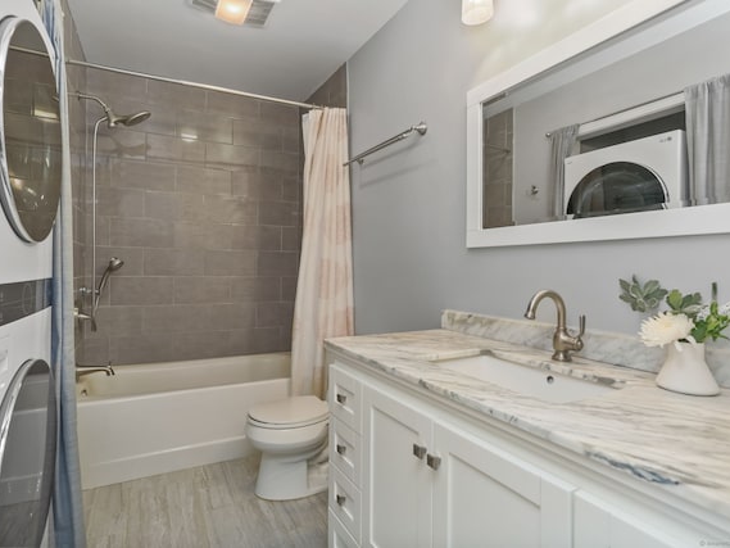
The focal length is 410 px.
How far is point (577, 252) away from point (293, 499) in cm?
169

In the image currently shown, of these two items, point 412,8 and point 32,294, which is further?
point 412,8

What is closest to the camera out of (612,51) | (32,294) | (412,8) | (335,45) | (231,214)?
(32,294)

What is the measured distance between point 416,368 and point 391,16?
76.8 inches

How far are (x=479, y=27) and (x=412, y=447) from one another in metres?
1.58

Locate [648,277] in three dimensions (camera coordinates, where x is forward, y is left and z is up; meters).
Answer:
(1.12, -0.76, -0.01)

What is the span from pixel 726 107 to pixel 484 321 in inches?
36.6

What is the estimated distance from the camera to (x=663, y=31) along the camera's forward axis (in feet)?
3.57

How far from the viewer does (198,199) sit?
3.01 metres

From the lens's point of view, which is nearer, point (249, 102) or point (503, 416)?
point (503, 416)

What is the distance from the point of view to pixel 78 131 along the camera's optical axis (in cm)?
245

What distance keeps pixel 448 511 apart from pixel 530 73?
4.53 ft

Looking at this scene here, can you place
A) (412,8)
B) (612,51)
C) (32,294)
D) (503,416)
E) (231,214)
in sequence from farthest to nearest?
1. (231,214)
2. (412,8)
3. (612,51)
4. (32,294)
5. (503,416)

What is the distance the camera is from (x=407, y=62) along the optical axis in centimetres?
207

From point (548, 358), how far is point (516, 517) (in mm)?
585

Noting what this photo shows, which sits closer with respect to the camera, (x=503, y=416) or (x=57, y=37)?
(x=503, y=416)

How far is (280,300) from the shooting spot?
3.32 meters

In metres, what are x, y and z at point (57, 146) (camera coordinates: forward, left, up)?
(1.16, 0.89, 0.37)

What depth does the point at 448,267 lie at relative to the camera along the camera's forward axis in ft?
5.94

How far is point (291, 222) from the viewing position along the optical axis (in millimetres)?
3347

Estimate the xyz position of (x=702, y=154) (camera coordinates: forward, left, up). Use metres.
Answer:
(1.01, -0.82, 0.29)

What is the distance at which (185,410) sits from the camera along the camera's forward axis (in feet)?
7.58

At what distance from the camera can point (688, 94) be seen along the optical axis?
3.42ft
